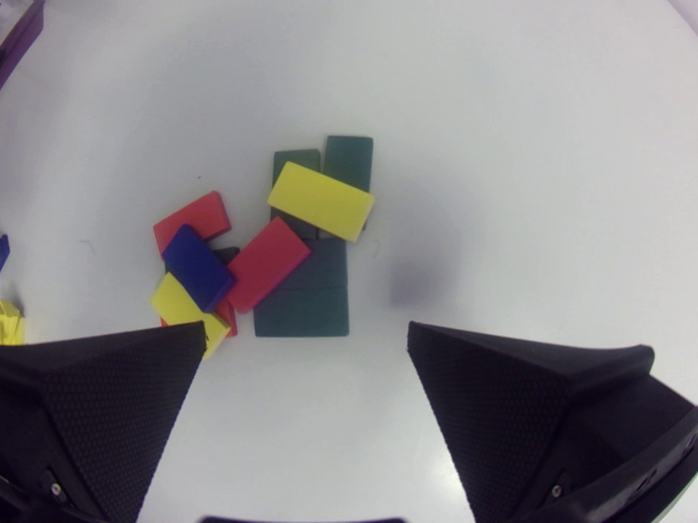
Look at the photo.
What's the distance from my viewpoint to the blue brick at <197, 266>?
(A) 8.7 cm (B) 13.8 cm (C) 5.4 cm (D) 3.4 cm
B
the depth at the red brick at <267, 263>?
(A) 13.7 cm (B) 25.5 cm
A
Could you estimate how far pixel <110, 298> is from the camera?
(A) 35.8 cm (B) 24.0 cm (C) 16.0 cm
C
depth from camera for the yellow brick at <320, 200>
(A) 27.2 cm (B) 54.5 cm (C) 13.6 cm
C
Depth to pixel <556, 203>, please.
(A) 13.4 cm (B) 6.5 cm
A
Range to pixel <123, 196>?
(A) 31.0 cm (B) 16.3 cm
B
